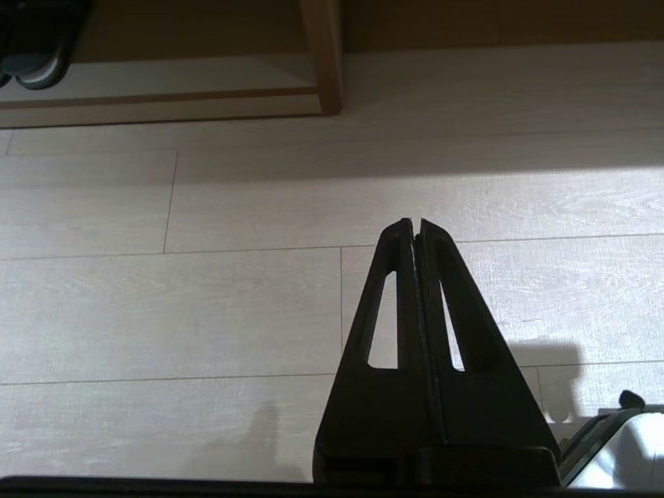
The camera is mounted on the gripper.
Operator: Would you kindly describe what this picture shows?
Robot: A black two-fingered gripper with its tips close together points out over a pale plank floor, with part of a brown piece of furniture at the top and dark objects partly visible at the top left and bottom right.
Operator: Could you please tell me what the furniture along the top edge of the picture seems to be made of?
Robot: It seems to be made of wood or a wood-look board.
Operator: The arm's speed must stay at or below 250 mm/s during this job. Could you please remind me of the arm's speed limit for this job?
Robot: 250 mm/s
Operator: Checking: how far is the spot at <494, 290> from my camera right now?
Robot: 67.1cm
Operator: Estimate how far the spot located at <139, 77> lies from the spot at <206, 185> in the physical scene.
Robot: 21.0cm
